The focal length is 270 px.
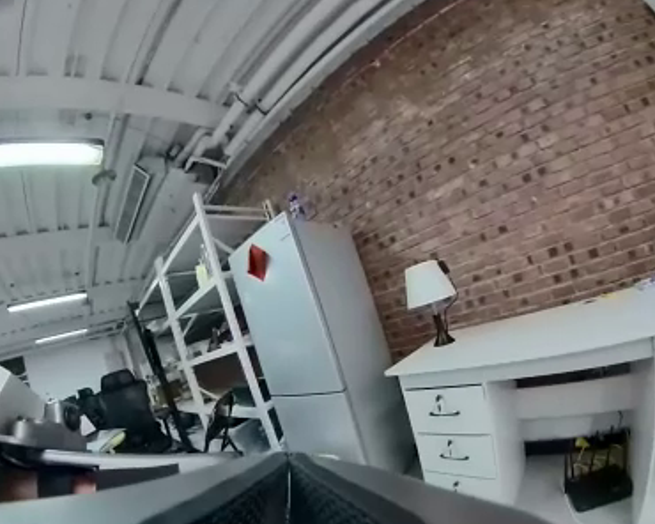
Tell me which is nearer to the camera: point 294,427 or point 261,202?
point 294,427

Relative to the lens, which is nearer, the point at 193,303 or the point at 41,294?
the point at 193,303

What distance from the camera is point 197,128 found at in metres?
2.25

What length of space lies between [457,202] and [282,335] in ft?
3.75

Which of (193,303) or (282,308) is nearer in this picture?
(282,308)

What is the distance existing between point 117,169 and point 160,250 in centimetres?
173.3

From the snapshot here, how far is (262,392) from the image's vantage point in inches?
59.80

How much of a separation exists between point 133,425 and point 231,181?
2591 mm

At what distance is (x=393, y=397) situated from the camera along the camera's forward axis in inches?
55.74

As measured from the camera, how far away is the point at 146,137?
204.6 cm

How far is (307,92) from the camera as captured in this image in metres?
1.96

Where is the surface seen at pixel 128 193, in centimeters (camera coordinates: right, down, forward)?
(-188.2, -75.2, 220.9)

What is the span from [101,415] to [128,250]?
259.0cm

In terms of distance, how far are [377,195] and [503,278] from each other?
2.770ft

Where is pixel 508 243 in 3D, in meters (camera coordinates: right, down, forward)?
(0.888, -0.121, 1.237)

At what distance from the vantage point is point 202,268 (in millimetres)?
1694

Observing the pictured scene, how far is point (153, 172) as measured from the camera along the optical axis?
2.13 metres

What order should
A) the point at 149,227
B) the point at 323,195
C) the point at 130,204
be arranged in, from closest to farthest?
the point at 323,195 → the point at 130,204 → the point at 149,227

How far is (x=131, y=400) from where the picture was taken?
1898 mm

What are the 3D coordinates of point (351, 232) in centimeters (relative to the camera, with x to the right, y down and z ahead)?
(15.7, -19.2, 179.0)

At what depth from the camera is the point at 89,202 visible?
91.51 inches

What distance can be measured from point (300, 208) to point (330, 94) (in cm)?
96.8

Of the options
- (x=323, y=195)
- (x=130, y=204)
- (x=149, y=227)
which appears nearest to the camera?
(x=323, y=195)
